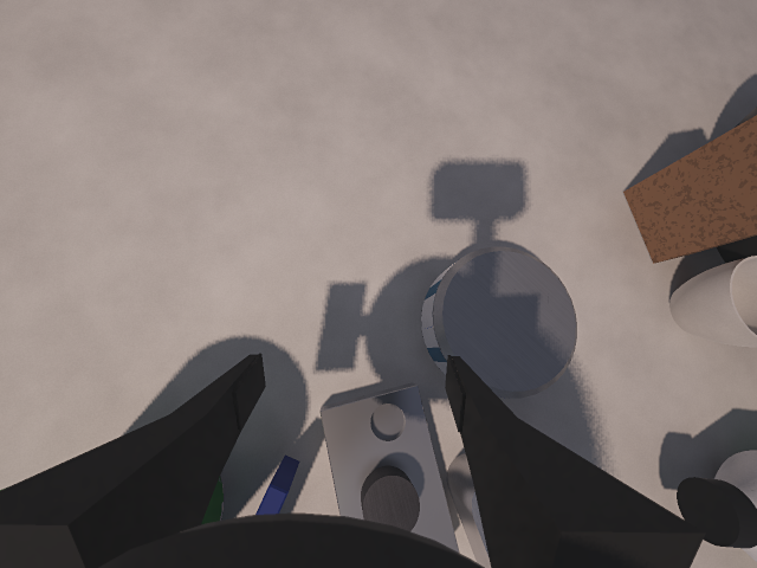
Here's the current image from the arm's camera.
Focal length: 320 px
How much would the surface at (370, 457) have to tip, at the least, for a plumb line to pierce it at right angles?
0°
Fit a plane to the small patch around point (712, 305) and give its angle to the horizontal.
86°
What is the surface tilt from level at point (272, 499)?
1°
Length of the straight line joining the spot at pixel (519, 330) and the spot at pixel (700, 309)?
12.8 centimetres
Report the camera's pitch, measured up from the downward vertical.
14°
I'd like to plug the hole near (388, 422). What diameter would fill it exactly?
1.9 centimetres
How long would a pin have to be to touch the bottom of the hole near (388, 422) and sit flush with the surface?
0.5 centimetres
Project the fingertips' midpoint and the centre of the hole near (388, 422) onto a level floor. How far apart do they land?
3.7 centimetres
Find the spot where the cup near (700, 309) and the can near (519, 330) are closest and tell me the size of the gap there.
8.8 centimetres
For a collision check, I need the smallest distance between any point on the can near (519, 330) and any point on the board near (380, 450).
1.8 centimetres
